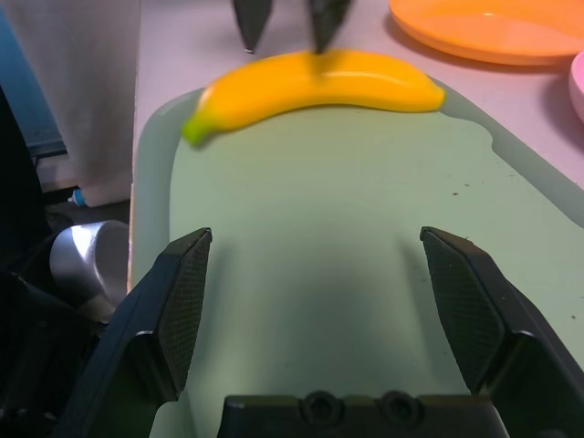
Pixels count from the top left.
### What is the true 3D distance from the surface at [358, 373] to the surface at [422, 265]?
5.5 centimeters

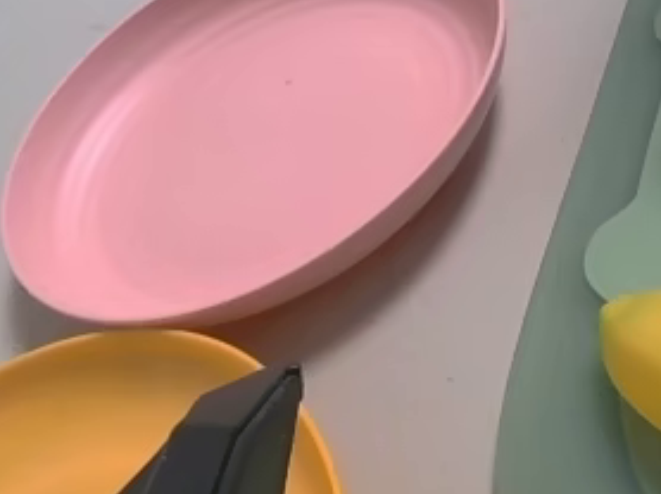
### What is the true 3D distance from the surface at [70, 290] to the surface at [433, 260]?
12.0 centimeters

